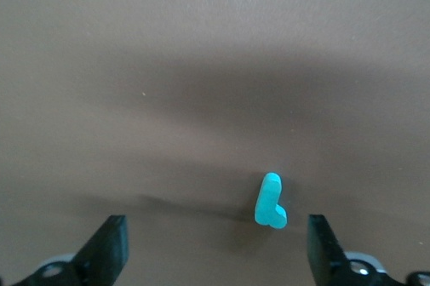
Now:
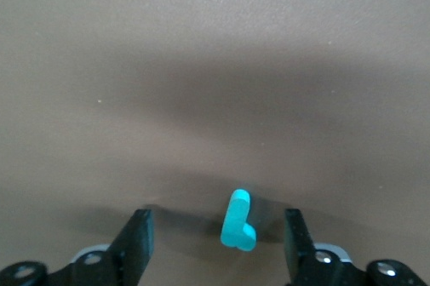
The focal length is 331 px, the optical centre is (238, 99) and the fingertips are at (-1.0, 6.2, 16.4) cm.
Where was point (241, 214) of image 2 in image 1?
[273, 195]
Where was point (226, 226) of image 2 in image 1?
[259, 206]
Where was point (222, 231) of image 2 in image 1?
[256, 210]
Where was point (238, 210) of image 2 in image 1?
[271, 192]
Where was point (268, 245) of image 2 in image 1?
[298, 224]
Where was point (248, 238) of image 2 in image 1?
[279, 217]
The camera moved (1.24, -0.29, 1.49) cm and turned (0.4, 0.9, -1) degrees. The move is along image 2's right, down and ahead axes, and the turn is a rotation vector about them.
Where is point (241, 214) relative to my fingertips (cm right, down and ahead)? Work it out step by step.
In image 1: (273, 195)
Lens distortion: small
Corrected for the turn = (273, 195) rotated by (-0.4, -0.9, 1) degrees = (266, 198)
Parallax in x = 266 - 241 = 25 px
Pixels from centre = 266 - 238 = 28 px
Depth = (focal length * move right - pixels from centre * move ahead) / parallax = (331 * 1.24 - 28 * 1.49) / 25 = (410.44 - 41.72) / 25 = 368.72 / 25 = 14.7 cm
Right of the camera = (x - centre x) * depth / focal length = (241 - 238) * 14.7 / 331 = 0.1 cm
Down from the camera = (y - centre y) * depth / focal length = (214 - 99) * 14.7 / 331 = 5.1 cm
From the fingertips = (right, down, depth) - fingertips = (0.1, 5.1, 14.7) - (-1.0, 6.2, 16.4) = (1.1, -1.1, -1.7) cm
Would the fingertips close on that exact spot? maybe
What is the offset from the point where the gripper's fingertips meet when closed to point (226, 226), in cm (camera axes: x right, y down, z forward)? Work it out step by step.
In image 1: (259, 206)
Lens distortion: small
Corrected for the turn = (259, 206) rotated by (-0.4, -0.9, 1) degrees = (252, 209)
Parallax in x = 252 - 226 = 26 px
Pixels from centre = 252 - 238 = 14 px
Depth = (focal length * move right - pixels from centre * move ahead) / parallax = (331 * 1.24 - 14 * 1.49) / 26 = (410.44 - 20.86) / 26 = 389.58 / 26 = 15.0 cm
Right of the camera = (x - centre x) * depth / focal length = (226 - 238) * 15.0 / 331 = -0.5 cm
Down from the camera = (y - centre y) * depth / focal length = (226 - 99) * 15.0 / 331 = 5.8 cm
From the fingertips = (right, down, depth) - fingertips = (-0.5, 5.8, 15.0) - (-1.0, 6.2, 16.4) = (0.5, -0.4, -1.4) cm
Would the fingertips close on that exact spot? yes
